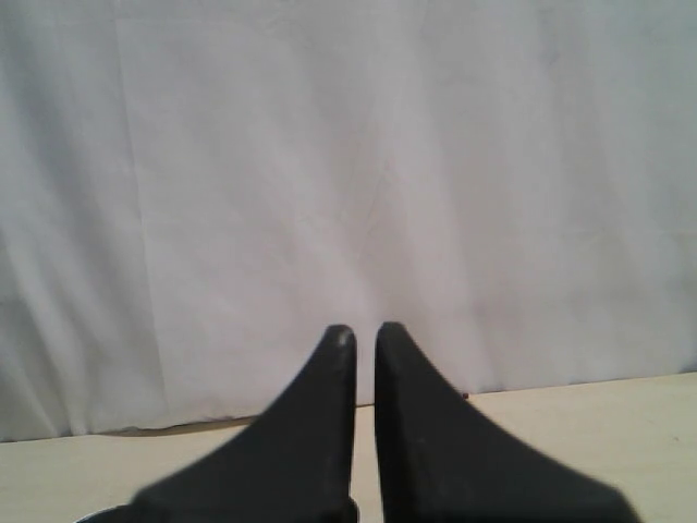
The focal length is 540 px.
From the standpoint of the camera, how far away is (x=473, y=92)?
646 mm

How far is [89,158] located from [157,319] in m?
0.232

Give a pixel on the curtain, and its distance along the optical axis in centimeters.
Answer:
(328,163), 67.8 centimeters

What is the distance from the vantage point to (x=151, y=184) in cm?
71.0

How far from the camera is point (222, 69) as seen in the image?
0.676m

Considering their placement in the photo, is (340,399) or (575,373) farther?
(575,373)

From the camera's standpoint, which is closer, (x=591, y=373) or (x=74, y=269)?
(x=591, y=373)

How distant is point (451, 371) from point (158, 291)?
0.406m

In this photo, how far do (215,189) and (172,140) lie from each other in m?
0.083

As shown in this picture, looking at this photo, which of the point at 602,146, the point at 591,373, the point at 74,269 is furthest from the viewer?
the point at 74,269

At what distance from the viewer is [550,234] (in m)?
0.668

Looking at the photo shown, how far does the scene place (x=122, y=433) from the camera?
782 mm

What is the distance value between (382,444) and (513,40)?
0.625m

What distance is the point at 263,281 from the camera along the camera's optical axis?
71.1 centimetres

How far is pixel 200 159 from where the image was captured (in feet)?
2.287

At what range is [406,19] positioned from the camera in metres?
0.639

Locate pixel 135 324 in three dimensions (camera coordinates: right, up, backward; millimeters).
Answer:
(-292, -115, -741)

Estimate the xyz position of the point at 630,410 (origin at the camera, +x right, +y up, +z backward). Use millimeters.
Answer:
(319, -192, -614)
